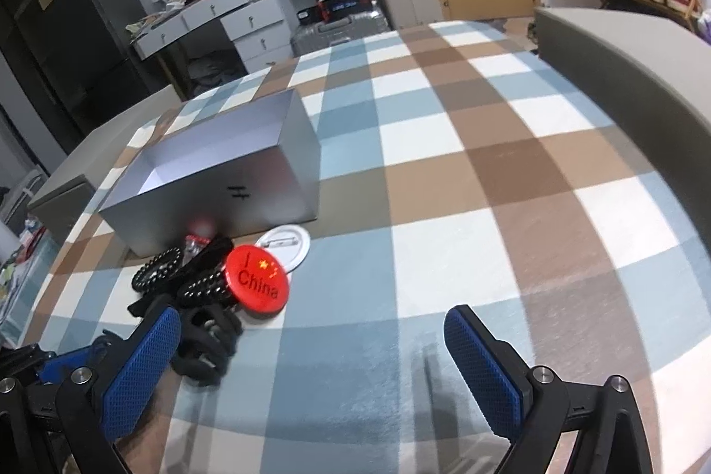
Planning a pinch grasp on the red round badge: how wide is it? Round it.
4 centimetres
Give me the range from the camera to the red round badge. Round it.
17 centimetres
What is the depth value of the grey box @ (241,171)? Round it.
19 centimetres
